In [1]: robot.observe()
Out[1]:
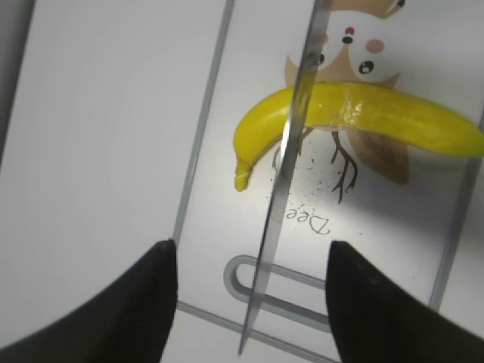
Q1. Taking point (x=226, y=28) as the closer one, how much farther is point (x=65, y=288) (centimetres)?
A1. 6.5

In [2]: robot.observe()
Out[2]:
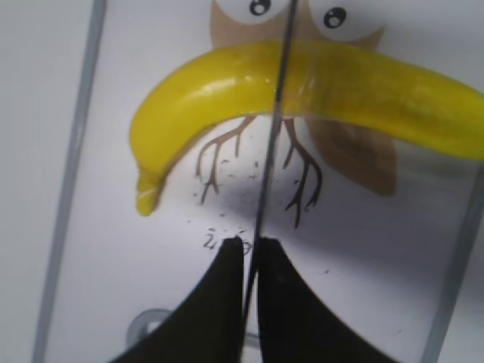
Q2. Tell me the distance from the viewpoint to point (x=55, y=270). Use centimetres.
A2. 22.3

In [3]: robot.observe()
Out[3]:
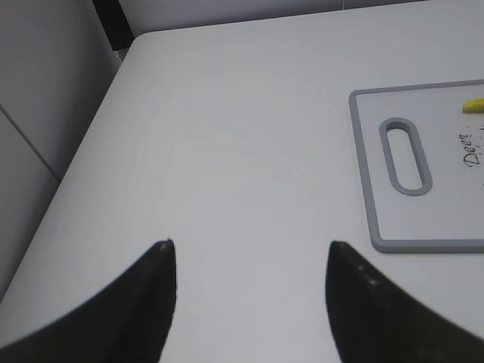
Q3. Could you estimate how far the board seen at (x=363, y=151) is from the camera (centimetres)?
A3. 42.8

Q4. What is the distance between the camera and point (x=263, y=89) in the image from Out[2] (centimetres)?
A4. 16.2

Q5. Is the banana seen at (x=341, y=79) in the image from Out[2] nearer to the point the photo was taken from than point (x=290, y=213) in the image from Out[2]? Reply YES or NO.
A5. YES

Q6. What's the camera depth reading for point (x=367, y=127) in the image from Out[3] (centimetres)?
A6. 45.1

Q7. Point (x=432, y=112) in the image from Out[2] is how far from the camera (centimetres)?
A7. 15.6

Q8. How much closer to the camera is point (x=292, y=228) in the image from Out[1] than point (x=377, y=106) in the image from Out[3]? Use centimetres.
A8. 15.7

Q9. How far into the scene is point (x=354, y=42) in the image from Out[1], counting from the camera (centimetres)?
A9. 29.3

